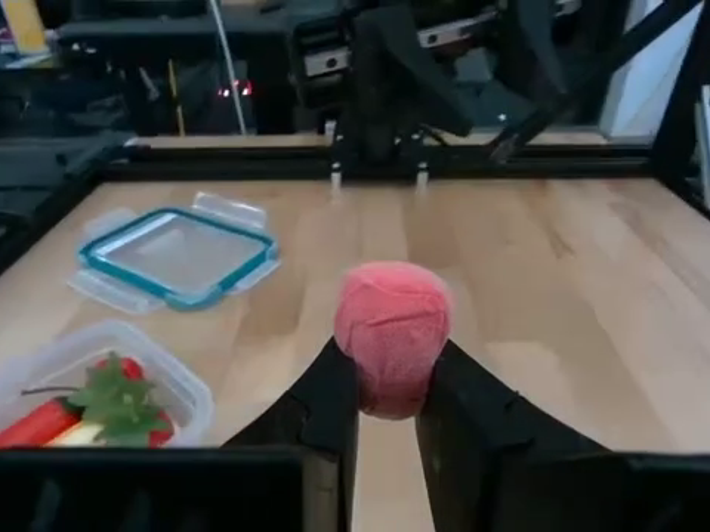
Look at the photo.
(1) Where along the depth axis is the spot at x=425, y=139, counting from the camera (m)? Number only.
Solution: 0.652
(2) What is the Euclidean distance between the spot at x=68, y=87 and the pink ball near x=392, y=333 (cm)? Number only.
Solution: 317.4
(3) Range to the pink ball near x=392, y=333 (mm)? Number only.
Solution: 87
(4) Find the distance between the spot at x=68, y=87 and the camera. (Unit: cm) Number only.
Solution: 262.7
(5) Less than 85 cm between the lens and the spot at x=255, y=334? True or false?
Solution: true
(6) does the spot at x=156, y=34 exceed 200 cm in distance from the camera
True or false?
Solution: false
